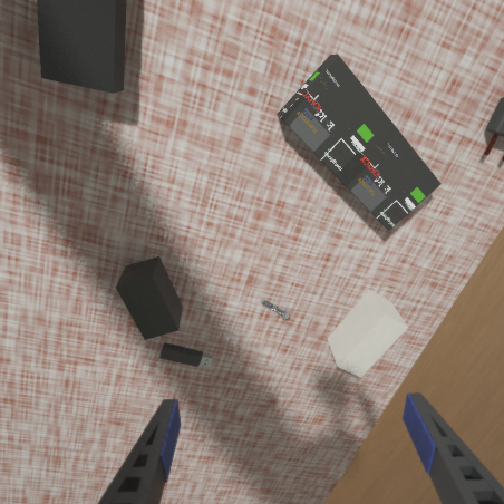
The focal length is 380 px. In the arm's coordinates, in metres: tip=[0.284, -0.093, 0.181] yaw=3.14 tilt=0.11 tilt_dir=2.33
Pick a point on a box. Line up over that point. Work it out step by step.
Box: pixel (358, 142)
Going straight down, the gripper lands at: (254, 208)
Gap right in the picture ≈ 0.081 m
Gap up in the picture ≈ 0.059 m
Picture right, in the arm's axes = (cos(yaw), sin(yaw)) = (cos(3.14), sin(3.14)) = (-1.000, 0.002)
Picture up, in the arm's axes = (-sin(yaw), cos(yaw)) = (-0.002, -1.000)
Move = gap right × picture right + gap up × picture up = 0.081 × (-1.000, 0.002) + 0.059 × (-0.002, -1.000) = (-0.081, -0.059) m
New position = tip + move = (0.284, -0.093) + (-0.081, -0.059) = (0.203, -0.152) m
Length of the move = √((-0.081)² + (-0.059)²) = 0.100 m
Already lined up (within 0.02 m)? 0.100 ≥ 0.02, so no
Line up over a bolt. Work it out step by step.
Bolt: pixel (275, 309)
Going straight down, the gripper lands at: (254, 208)
Gap right in the picture ≈ 0.019 m
Gap up in the picture ≈ -0.105 m
Picture right, in the arm's axes = (cos(yaw), sin(yaw)) = (cos(3.14), sin(3.14)) = (-1.000, 0.002)
Picture up, in the arm's axes = (-sin(yaw), cos(yaw)) = (-0.002, -1.000)
Move = gap right × picture right + gap up × picture up = 0.019 × (-1.000, 0.002) + (-0.105) × (-0.002, -1.000) = (-0.019, 0.105) m
New position = tip + move = (0.284, -0.093) + (-0.019, 0.105) = (0.265, 0.012) m
Length of the move = √((-0.019)² + 0.105²) = 0.107 m
Already lined up (within 0.02 m)? 0.107 ≥ 0.02, so no
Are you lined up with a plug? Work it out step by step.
Plug: pixel (185, 355)
Going straight down, the gripper lands at: (254, 208)
Gap right in the picture ≈ -0.075 m
Gap up in the picture ≈ -0.153 m
Picture right, in the arm's axes = (cos(yaw), sin(yaw)) = (cos(3.14), sin(3.14)) = (-1.000, 0.002)
Picture up, in the arm's axes = (-sin(yaw), cos(yaw)) = (-0.002, -1.000)
Move = gap right × picture right + gap up × picture up = -0.075 × (-1.000, 0.002) + (-0.153) × (-0.002, -1.000) = (0.075, 0.153) m
New position = tip + move = (0.284, -0.093) + (0.075, 0.153) = (0.359, 0.060) m
Length of the move = √(0.075² + 0.153²) = 0.170 m
Lined up (within 0.02 m)? 0.170 ≥ 0.02, so no
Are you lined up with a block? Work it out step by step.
Block: pixel (151, 298)
Going straight down, the gripper lands at: (254, 208)
Gap right in the picture ≈ -0.092 m
Gap up in the picture ≈ -0.064 m
Picture right, in the arm's axes = (cos(yaw), sin(yaw)) = (cos(3.14), sin(3.14)) = (-1.000, 0.002)
Picture up, in the arm's axes = (-sin(yaw), cos(yaw)) = (-0.002, -1.000)
Move = gap right × picture right + gap up × picture up = -0.092 × (-1.000, 0.002) + (-0.064) × (-0.002, -1.000) = (0.092, 0.064) m
New position = tip + move = (0.284, -0.093) + (0.092, 0.064) = (0.376, -0.029) m
Length of the move = √(0.092² + 0.064²) = 0.112 m
Lined up (within 0.02 m)? 0.112 ≥ 0.02, so no
